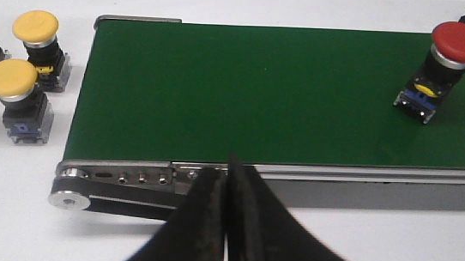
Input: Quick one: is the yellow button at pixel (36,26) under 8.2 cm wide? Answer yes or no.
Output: yes
